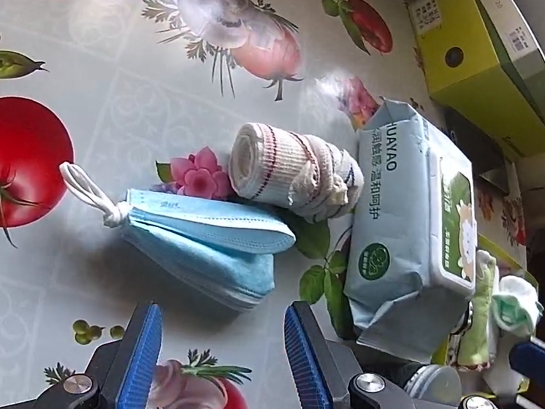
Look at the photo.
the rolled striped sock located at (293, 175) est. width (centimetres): 4
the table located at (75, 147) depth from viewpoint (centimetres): 18
